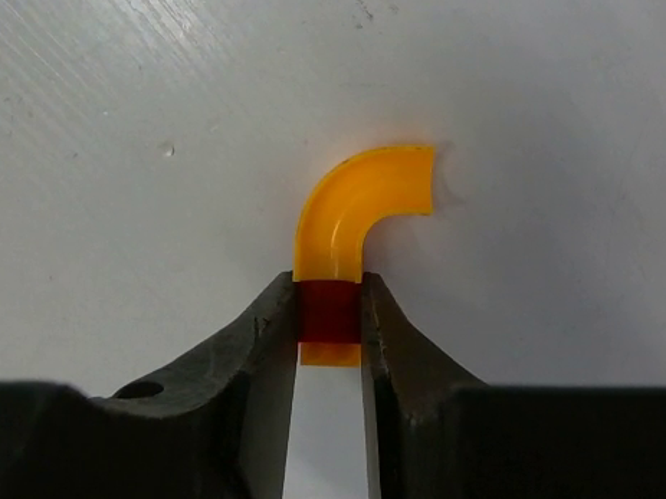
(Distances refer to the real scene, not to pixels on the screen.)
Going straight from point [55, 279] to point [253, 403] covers 11 cm.
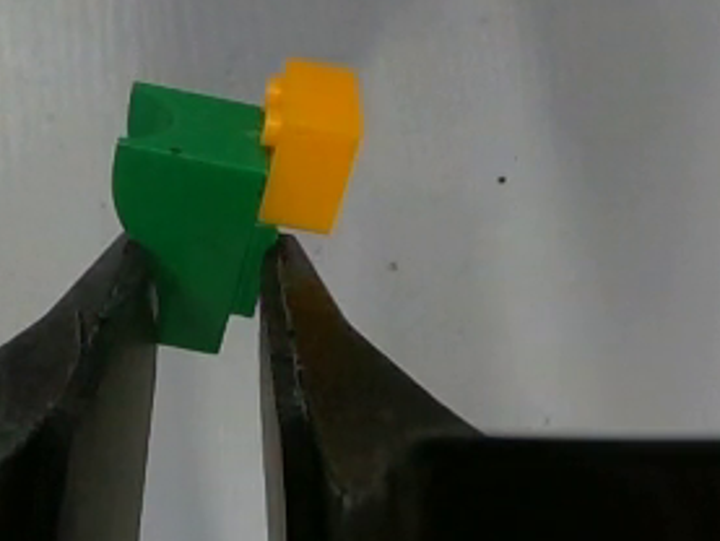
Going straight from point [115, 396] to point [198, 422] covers 1 cm.
